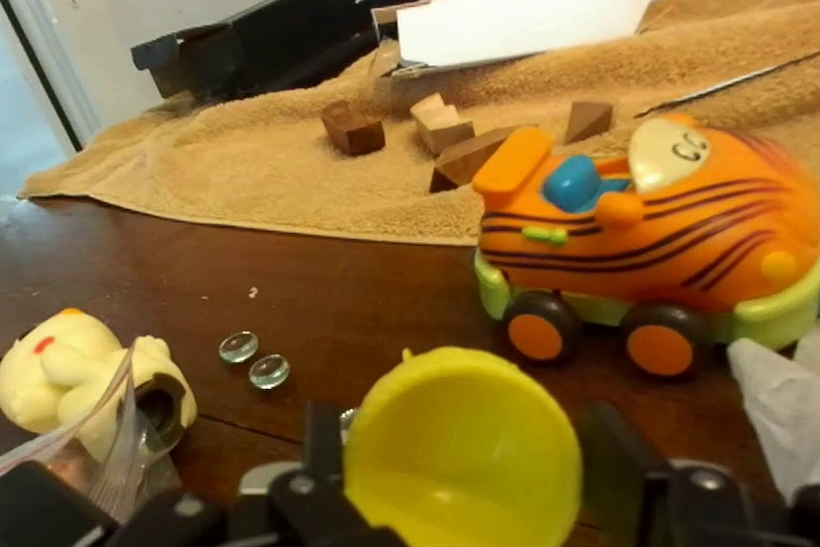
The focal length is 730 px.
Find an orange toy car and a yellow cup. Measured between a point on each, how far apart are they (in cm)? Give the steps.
Orange toy car: at (663, 241), depth ≈ 23.5 cm
Yellow cup: at (460, 453), depth ≈ 16.5 cm
Difference in the image plane ≈ 9.7 cm
Depth difference = 23.5 − 16.5 = 7.0 cm
Distance = √(difference in the image plane² + depth difference²) = √(9.7² + 7.0²) = 12.0 cm
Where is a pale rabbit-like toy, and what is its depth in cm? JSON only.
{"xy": [63, 358], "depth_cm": 27.5}
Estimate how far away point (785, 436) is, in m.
0.188
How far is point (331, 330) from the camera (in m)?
0.340
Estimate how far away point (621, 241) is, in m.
0.244
